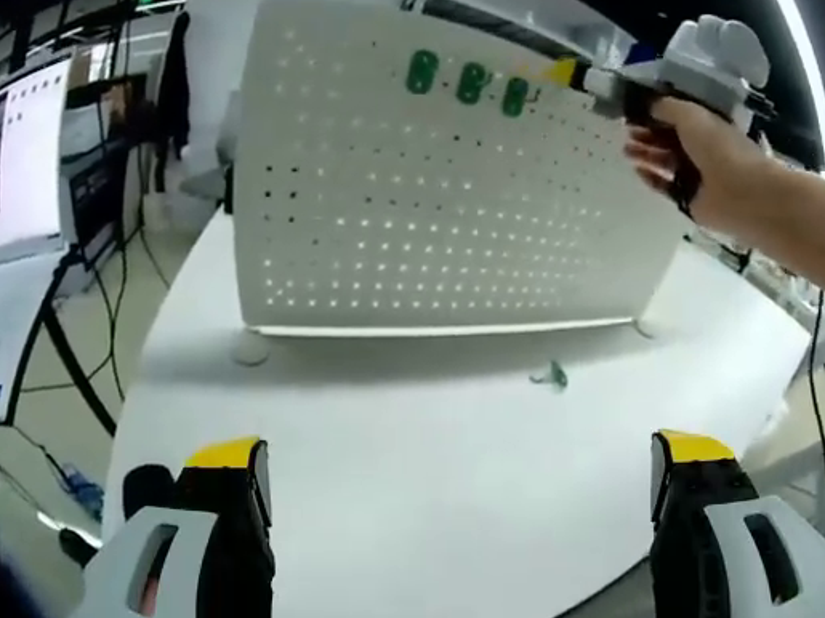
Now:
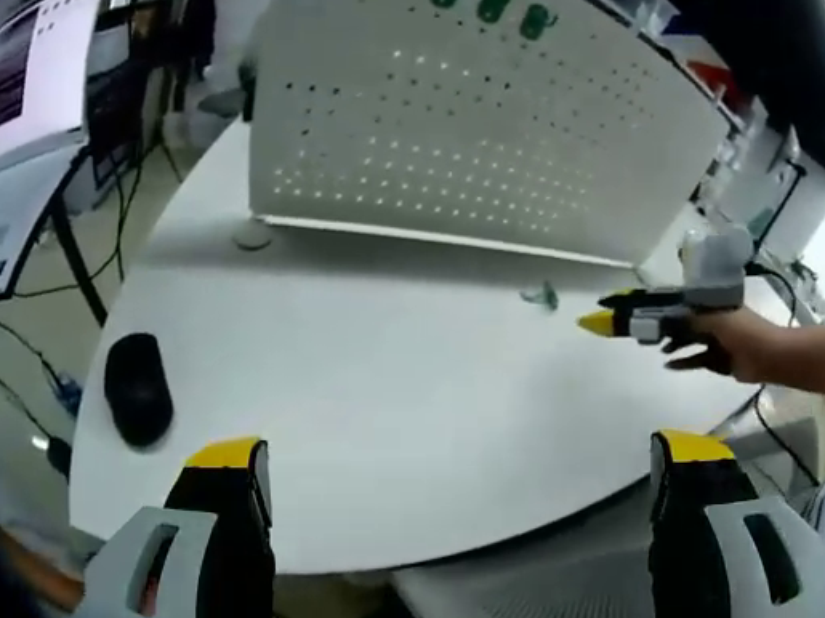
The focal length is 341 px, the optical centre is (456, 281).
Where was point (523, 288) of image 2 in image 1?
[530, 372]
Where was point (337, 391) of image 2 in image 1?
[362, 510]
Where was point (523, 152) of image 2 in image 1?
[514, 235]
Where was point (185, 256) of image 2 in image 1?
[183, 374]
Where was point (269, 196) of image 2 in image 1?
[262, 306]
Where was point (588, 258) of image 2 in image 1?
[589, 322]
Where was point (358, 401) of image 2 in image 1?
[384, 516]
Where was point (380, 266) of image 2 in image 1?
[384, 371]
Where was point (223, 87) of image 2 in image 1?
[202, 168]
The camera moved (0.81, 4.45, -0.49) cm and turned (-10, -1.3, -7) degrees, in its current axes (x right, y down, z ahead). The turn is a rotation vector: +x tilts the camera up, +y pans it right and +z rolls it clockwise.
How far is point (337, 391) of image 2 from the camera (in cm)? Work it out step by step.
In image 1: (362, 510)
Lens distortion: too large to triangulate
Depth by eye ≈ 26.7 cm
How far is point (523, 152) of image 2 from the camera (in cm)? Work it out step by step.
In image 1: (514, 235)
Lens distortion: too large to triangulate
Depth by eye ≈ 40.9 cm
